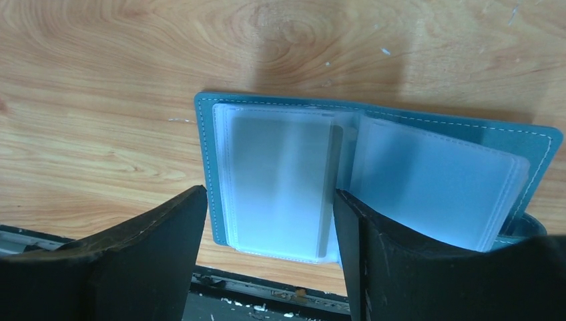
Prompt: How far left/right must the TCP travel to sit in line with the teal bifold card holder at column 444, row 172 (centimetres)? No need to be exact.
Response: The side offset from the fingertips to the teal bifold card holder works out to 7 centimeters right.

